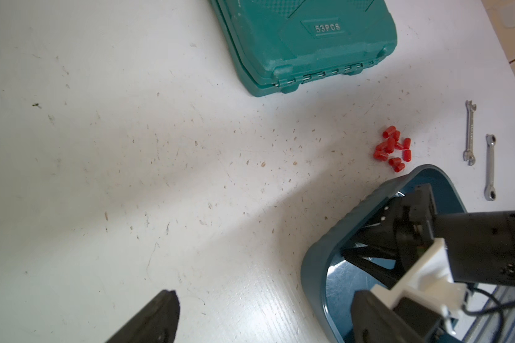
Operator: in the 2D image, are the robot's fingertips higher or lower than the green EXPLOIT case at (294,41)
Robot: lower
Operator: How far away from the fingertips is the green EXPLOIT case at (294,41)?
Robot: 9.4 inches
